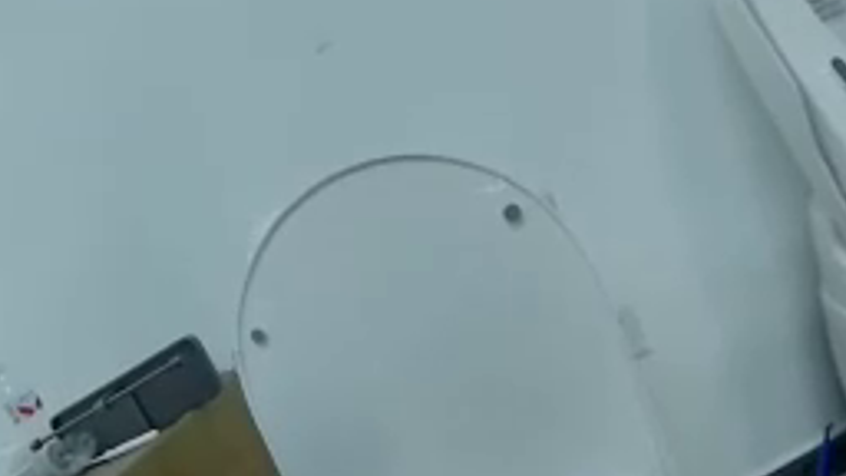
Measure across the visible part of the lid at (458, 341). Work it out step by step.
True span ~ 36.9 cm
Edge pixels: (241, 383), (611, 313)
Span in pixels = sqrt((611 - 241)**2 + (383 - 313)**2) = 377 px
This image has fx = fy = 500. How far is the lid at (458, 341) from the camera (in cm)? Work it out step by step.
Distance from the camera = focal length * true span / span in pixels = 500 * 36.9 / 377 = 48.9 cm
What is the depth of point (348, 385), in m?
0.484
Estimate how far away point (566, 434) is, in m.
0.433
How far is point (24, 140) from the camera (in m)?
0.877
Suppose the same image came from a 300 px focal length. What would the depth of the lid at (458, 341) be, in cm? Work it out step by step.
Distance from the camera = focal length * true span / span in pixels = 300 * 36.9 / 377 = 29.4 cm
